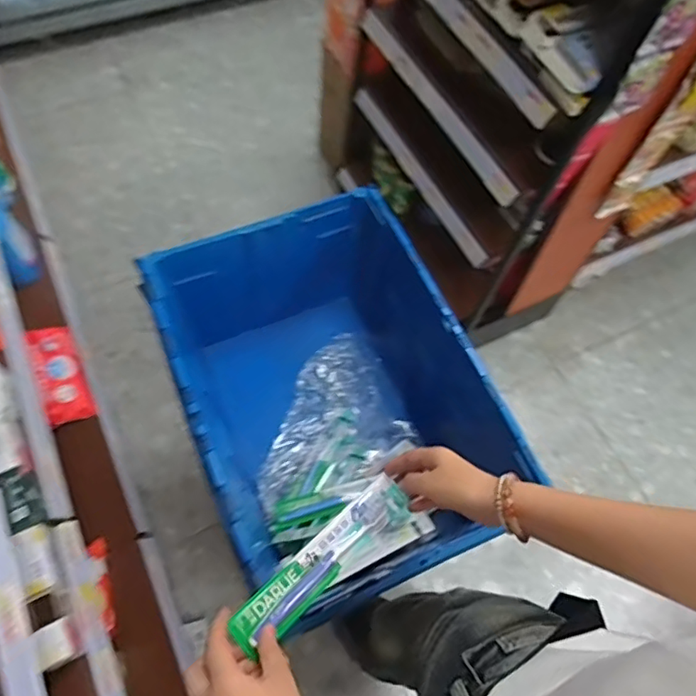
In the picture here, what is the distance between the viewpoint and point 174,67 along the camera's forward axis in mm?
2014

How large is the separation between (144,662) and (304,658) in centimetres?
33.6

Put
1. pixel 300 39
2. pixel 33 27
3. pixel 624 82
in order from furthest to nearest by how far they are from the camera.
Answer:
1. pixel 300 39
2. pixel 33 27
3. pixel 624 82

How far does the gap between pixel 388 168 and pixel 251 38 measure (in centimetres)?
104.9

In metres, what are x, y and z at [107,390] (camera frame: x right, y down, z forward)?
(-0.625, 0.110, 1.471)

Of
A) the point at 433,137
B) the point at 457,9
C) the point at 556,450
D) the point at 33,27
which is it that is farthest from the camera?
the point at 33,27

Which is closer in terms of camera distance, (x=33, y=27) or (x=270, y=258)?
(x=270, y=258)

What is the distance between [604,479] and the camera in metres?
1.511

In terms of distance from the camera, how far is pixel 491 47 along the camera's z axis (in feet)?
3.222

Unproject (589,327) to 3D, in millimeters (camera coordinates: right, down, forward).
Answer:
(739, -62, 1737)

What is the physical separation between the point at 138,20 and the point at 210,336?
1.625 m

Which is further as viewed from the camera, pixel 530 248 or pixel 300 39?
pixel 300 39

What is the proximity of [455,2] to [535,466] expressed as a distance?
83.0 cm

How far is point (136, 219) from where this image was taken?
1.863 meters

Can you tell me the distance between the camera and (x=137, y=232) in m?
1.861

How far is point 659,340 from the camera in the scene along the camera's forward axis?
1.726 meters

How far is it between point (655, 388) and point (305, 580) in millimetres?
1426

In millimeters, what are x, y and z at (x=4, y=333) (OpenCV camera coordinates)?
(-655, -28, 1080)

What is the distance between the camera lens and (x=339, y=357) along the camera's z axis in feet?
3.586

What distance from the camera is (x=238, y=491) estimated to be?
2.881ft

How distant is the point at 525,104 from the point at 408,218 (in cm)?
64.9

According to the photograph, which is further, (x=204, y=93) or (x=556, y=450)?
(x=204, y=93)

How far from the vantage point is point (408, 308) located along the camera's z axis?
3.182 ft
